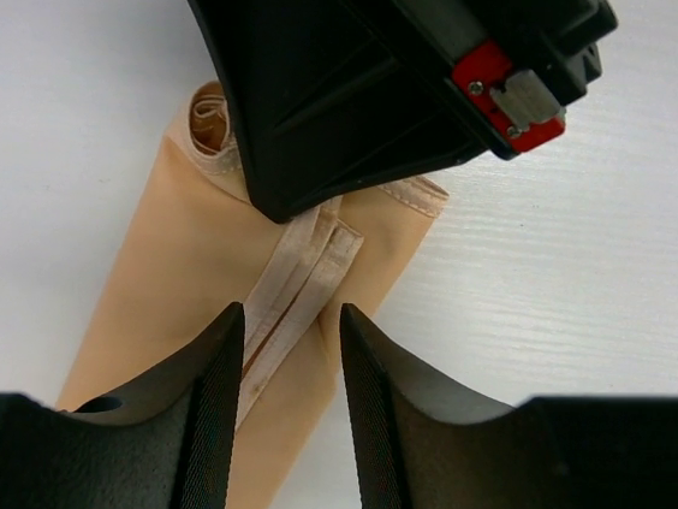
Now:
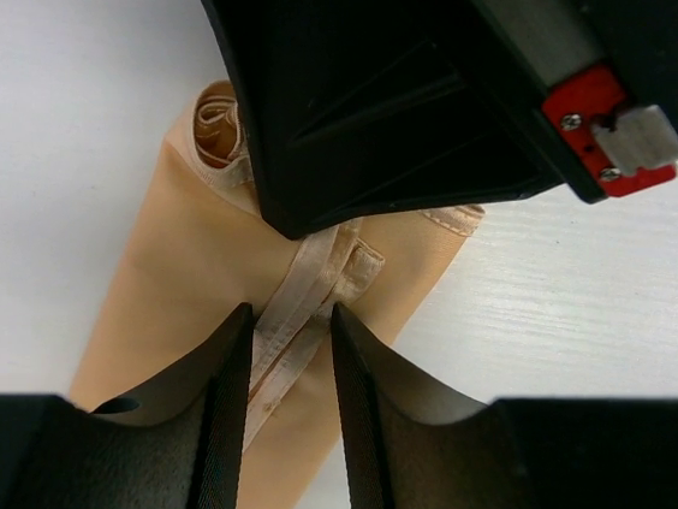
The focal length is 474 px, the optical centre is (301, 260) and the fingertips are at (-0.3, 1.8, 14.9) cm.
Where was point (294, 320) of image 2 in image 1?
[279, 302]
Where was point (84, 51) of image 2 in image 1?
[91, 57]
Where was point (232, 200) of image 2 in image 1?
[224, 186]
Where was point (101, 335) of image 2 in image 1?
[99, 325]
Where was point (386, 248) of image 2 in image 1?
[364, 228]
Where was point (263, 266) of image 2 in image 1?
[251, 250]
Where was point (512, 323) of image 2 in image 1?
[485, 302]
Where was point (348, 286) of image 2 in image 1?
[329, 266]
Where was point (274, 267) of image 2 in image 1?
[261, 251]
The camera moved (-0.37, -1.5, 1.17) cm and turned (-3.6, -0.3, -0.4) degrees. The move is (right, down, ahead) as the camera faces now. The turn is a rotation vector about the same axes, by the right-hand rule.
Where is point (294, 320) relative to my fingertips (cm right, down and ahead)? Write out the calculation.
Match in image 1: (279, 302)
Lens distortion: small
With the camera's turn undone = (279, 302) rotated by (3.6, 0.3, 0.4) degrees = (281, 272)
Shift in y = 272 - 320 = -48 px
Pixels from centre = 272 - 260 = 12 px
Depth = (focal length * move down - pixels from centre * move ahead) / shift = (474 * (-1.5) - 12 * 1.17) / (-48) = (-711 - 14.04) / (-48) = -725.04 / (-48) = 15.1 cm
Right of the camera = (x - centre x) * depth / focal length = (294 - 301) * 15.1 / 474 = -0.2 cm
Down from the camera = (y - centre y) * depth / focal length = (320 - 260) * 15.1 / 474 = 1.9 cm
Offset = (right, down, depth) - fingertips = (-0.2, 1.9, 15.1) - (-0.3, 1.8, 14.9) = (0.1, 0.1, 0.2) cm
Would closing now pinch that exact spot? yes
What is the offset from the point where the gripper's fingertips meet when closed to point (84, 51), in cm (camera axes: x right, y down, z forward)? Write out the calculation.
Match in image 1: (91, 57)
Lens distortion: small
With the camera's turn undone = (91, 57) rotated by (3.6, 0.3, 0.4) degrees = (89, 20)
Shift in y = 20 - 51 = -31 px
Pixels from centre = 20 - 260 = -240 px
Depth = (focal length * move down - pixels from centre * move ahead) / shift = (474 * (-1.5) - (-240) * 1.17) / (-31) = (-711 - (-280.8)) / (-31) = -430.2 / (-31) = 13.9 cm
Right of the camera ~ -6.5 cm
Down from the camera ~ -6.2 cm
Offset = (right, down, depth) - fingertips = (-6.5, -6.2, 13.9) - (-0.3, 1.8, 14.9) = (-6.2, -8.0, -1.0) cm
Would closing now pinch that exact spot? no
